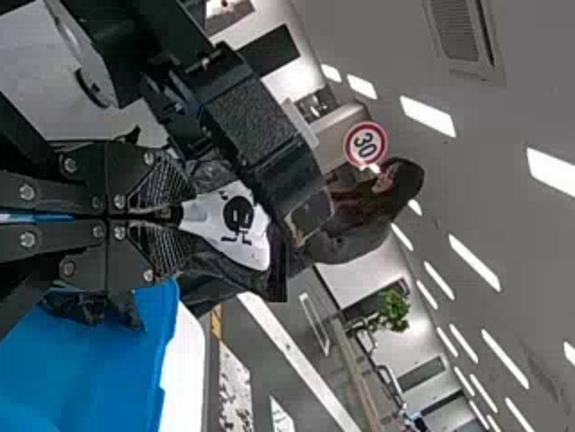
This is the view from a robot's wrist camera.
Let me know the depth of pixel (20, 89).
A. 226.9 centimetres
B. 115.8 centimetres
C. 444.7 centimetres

A

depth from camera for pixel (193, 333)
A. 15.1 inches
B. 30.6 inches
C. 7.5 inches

B

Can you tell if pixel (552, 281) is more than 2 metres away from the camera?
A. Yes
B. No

A

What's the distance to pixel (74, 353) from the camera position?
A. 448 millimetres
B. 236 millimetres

A

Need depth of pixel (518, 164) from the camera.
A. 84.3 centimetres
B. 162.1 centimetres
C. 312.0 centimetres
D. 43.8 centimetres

C

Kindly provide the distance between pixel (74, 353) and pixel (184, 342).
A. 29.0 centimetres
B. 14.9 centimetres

A

